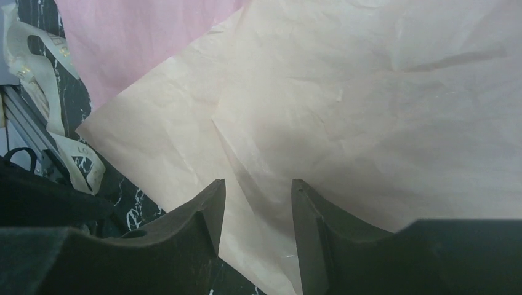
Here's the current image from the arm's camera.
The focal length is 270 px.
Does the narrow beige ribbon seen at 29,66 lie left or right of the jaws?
left
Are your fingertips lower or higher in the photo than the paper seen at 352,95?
lower
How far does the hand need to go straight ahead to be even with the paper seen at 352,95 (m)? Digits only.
0.022
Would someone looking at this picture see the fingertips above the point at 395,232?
yes
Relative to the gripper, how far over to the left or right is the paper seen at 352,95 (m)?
right: 0.047
